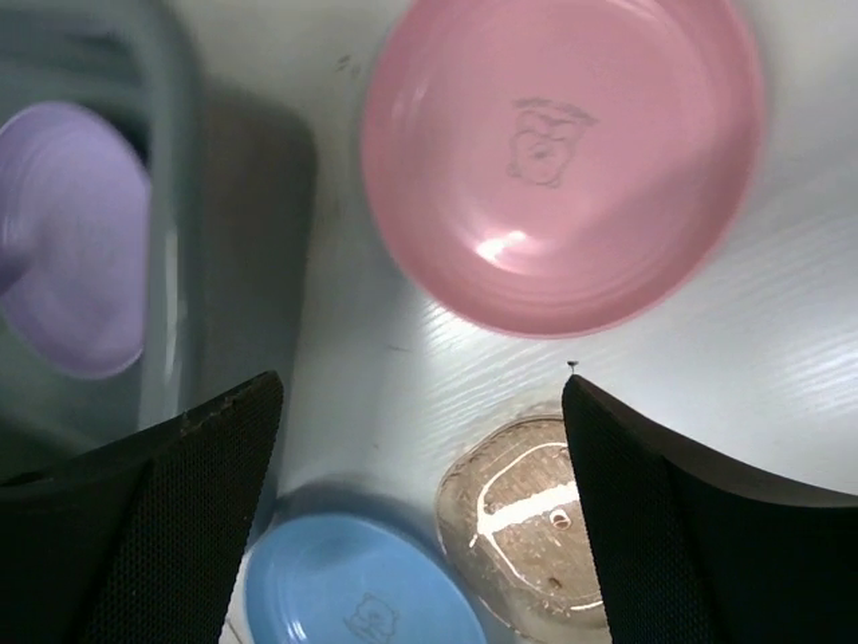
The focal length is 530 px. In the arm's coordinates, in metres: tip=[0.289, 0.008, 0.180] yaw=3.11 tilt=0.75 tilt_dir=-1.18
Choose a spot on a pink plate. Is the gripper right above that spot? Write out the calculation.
Pink plate: pixel (558, 148)
Going straight down, the gripper lands at: (536, 300)
Gap right in the image: about 0.008 m
Gap up in the image: about 0.082 m
Image right, in the arm's axes = (cos(yaw), sin(yaw)) = (cos(3.11), sin(3.11)) = (-1.000, 0.032)
Image up, in the arm's axes = (-sin(yaw), cos(yaw)) = (-0.032, -1.000)
Move = gap right * image right + gap up * image up = 0.008 * (-1.000, 0.032) + 0.082 * (-0.032, -1.000) = (-0.011, -0.082) m
New position = tip + move = (0.289, 0.008) + (-0.011, -0.082) = (0.278, -0.074) m
Distance to move = sqrt((-0.011)^2 + (-0.082)^2) = 0.083 m
Lined up (within 0.02 m)? 0.083 >= 0.02, so no
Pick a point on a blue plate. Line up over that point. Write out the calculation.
Blue plate: pixel (331, 577)
Going straight down, the gripper lands at: (536, 300)
Gap right in the image: about -0.147 m
Gap up in the image: about -0.220 m
Image right, in the arm's axes = (cos(yaw), sin(yaw)) = (cos(3.11), sin(3.11)) = (-1.000, 0.032)
Image up, in the arm's axes = (-sin(yaw), cos(yaw)) = (-0.032, -1.000)
Move = gap right * image right + gap up * image up = -0.147 * (-1.000, 0.032) + (-0.220) * (-0.032, -1.000) = (0.154, 0.215) m
New position = tip + move = (0.289, 0.008) + (0.154, 0.215) = (0.443, 0.223) m
Distance to move = sqrt(0.154^2 + 0.215^2) = 0.264 m
Already lined up (within 0.02 m)? 0.264 >= 0.02, so no
